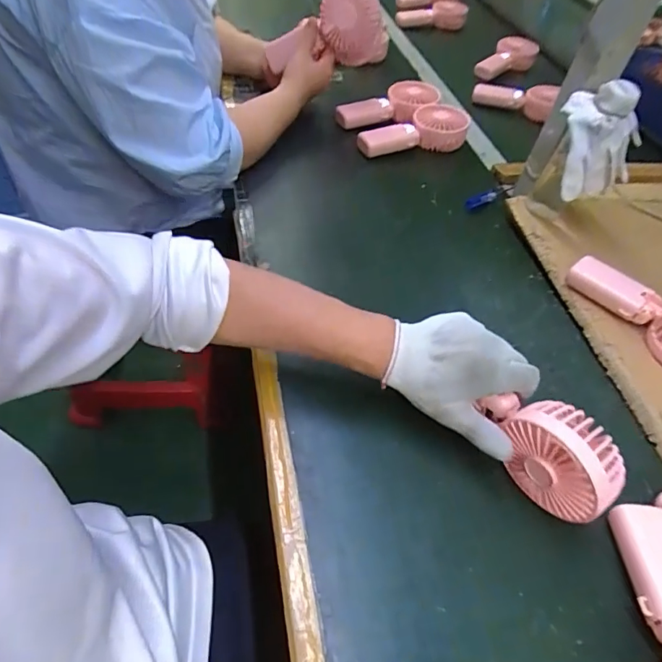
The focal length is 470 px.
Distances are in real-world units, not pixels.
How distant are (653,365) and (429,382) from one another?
261 millimetres

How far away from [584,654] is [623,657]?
0.026 meters

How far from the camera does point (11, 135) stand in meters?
0.663

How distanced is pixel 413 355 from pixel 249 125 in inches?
20.89

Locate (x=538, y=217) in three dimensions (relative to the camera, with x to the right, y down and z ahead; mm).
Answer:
(275, -150, 618)

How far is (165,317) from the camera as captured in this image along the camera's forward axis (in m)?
0.373

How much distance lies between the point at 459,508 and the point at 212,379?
2.441 ft

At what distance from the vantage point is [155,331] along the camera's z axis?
38.3cm

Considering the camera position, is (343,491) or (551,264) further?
(551,264)

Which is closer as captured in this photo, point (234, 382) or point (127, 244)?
point (127, 244)

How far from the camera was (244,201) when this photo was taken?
0.597 meters

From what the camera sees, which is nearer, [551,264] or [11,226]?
[11,226]

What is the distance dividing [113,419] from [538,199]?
3.185 ft

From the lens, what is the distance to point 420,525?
372 millimetres

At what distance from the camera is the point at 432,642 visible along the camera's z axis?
1.045ft

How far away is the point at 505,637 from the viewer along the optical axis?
0.323 metres

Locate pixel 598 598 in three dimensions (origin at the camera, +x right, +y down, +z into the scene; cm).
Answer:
(19.6, 19.6, 34.2)

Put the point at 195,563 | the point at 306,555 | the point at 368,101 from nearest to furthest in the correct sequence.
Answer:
1. the point at 306,555
2. the point at 195,563
3. the point at 368,101

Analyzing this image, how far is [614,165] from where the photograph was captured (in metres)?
0.521

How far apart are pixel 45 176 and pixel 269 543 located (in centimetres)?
62.5

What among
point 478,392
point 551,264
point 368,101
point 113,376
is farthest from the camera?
point 113,376

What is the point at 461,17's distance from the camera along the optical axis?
113.7 centimetres

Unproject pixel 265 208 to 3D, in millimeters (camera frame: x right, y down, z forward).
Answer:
(-84, -156, 597)
